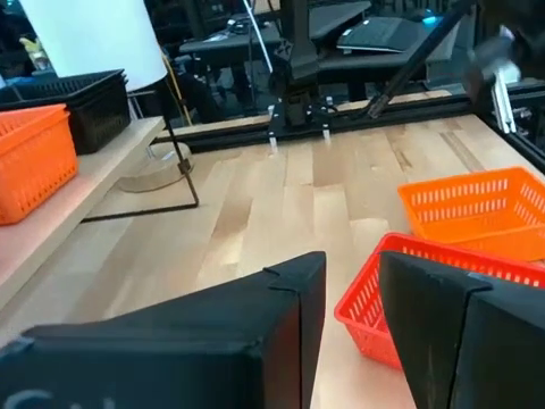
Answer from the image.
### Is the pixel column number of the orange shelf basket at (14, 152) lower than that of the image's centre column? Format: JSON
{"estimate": "yes"}

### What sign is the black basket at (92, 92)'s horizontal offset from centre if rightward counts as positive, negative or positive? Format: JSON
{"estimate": "negative"}

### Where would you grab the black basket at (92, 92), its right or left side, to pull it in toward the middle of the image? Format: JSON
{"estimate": "right"}

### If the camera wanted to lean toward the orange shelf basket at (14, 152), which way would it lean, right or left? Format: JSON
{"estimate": "left"}

